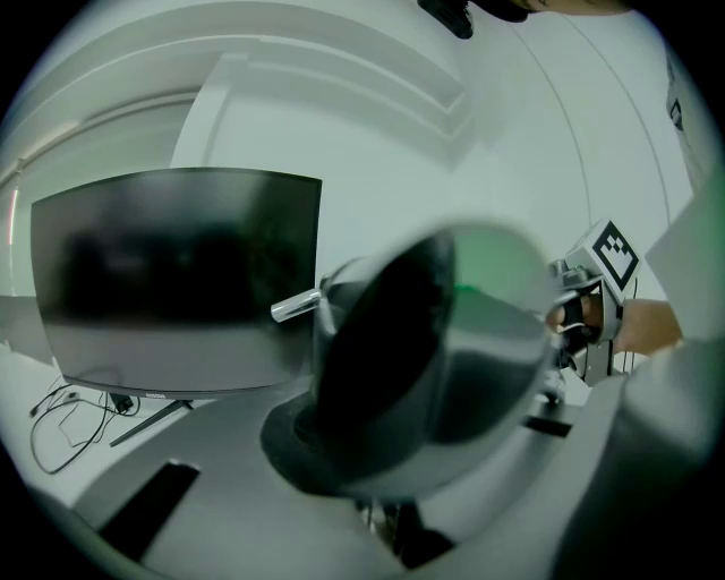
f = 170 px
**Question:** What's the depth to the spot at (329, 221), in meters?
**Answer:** Approx. 0.45 m.

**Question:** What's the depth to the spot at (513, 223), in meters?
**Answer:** Approx. 0.50 m.

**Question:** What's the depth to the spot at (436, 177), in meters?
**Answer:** Approx. 0.61 m.

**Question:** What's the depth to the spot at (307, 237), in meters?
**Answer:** Approx. 0.24 m.

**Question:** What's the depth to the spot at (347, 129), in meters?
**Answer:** Approx. 0.41 m.

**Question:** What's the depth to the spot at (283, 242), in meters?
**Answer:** Approx. 0.22 m.

